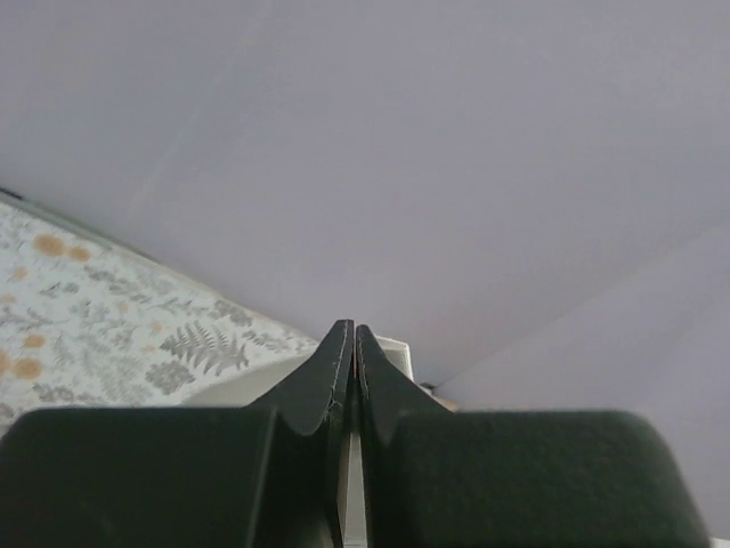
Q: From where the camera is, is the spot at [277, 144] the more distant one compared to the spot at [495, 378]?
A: no
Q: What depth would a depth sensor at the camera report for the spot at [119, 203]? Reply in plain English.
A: Maybe 70.1 centimeters.
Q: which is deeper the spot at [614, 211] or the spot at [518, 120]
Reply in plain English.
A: The spot at [614, 211] is the farther one.
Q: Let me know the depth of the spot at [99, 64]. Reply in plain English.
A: Roughly 55.0 centimeters.
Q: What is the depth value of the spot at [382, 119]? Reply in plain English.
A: Approximately 64.0 centimeters.
